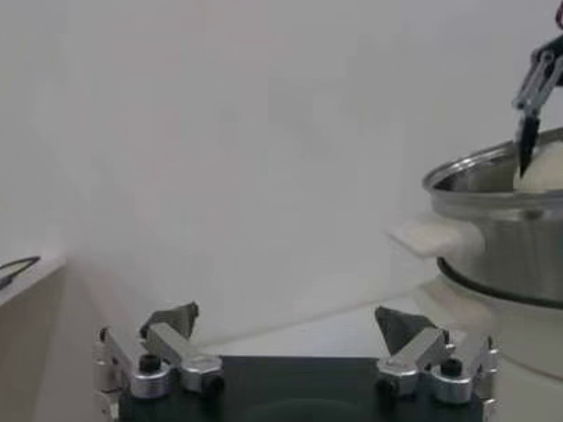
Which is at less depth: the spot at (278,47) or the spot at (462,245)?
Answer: The spot at (462,245)
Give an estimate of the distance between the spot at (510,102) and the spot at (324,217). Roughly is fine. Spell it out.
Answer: Three hundred sixteen millimetres
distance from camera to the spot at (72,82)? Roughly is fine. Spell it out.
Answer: Six hundred sixty millimetres
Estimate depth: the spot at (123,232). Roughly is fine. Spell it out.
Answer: Seven hundred millimetres
